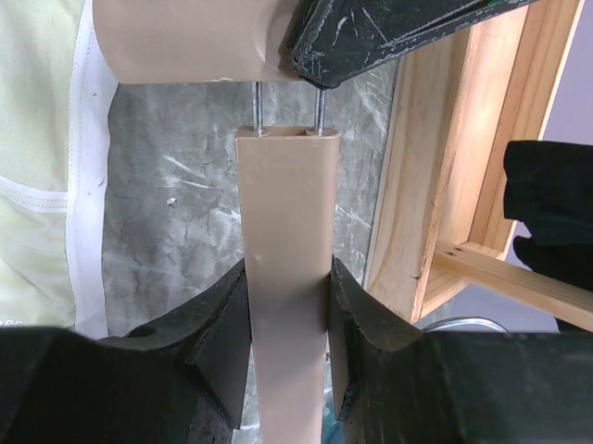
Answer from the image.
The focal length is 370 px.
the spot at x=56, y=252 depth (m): 0.14
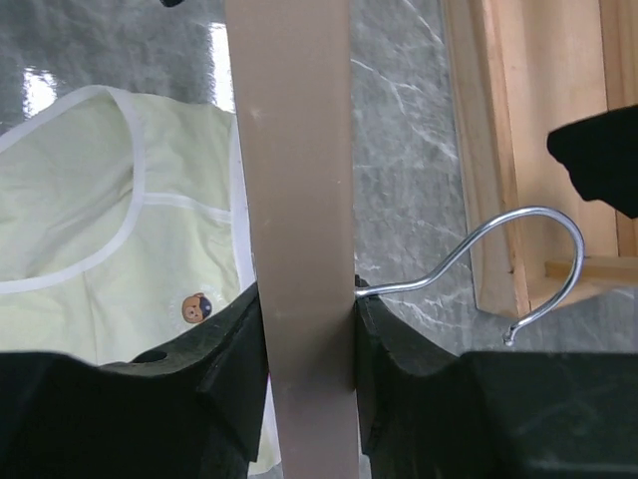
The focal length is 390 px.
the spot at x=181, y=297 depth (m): 0.28
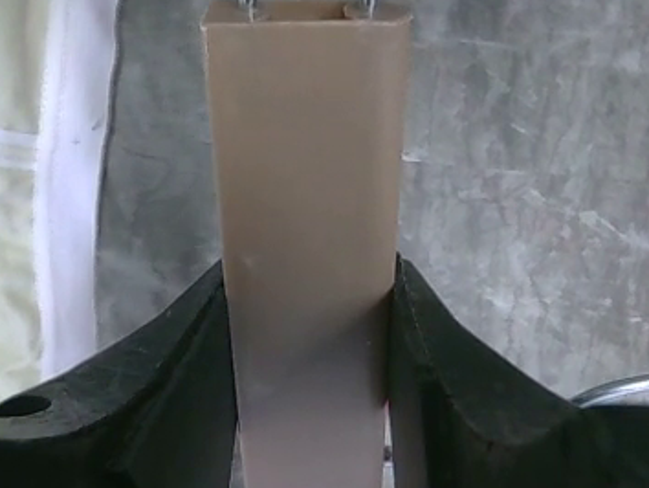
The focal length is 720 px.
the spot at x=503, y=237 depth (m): 0.24
